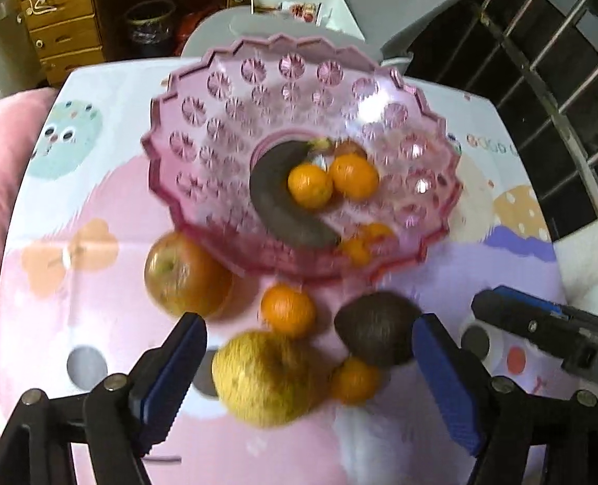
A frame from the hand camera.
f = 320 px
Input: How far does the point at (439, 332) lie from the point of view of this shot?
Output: 9.6 cm
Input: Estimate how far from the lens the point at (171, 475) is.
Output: 19.2 cm
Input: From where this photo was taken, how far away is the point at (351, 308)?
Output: 21.8 cm
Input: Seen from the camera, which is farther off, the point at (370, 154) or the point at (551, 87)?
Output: the point at (551, 87)
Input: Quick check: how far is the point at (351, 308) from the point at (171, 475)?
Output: 19.9 cm
